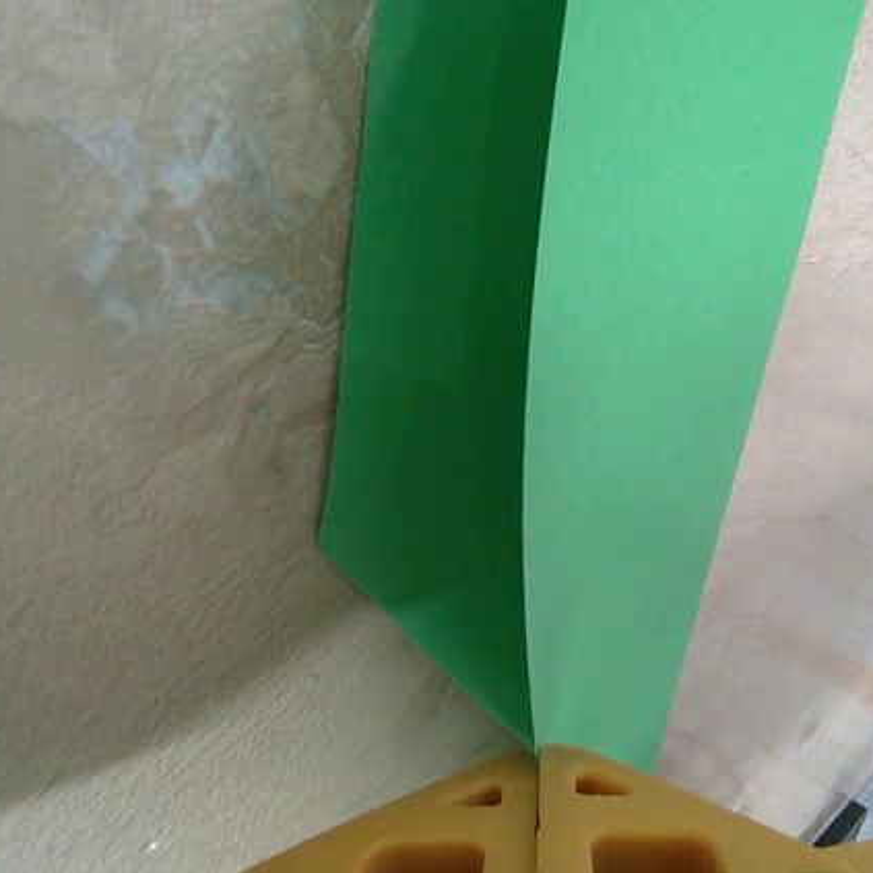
What two moves in the plane at right angles to the fingers would put the TCP in line with the creased green paper sheet near (560,535)?
Options: right 3 millimeters and up 25 millimeters | right 3 millimeters and down 25 millimeters
right 3 millimeters and up 25 millimeters
Compute the distance along the gripper's forward axis from the finger tips to the creased green paper sheet near (560,535).
Options: 24 millimeters | 14 millimeters | 43 millimeters | 76 millimeters
14 millimeters
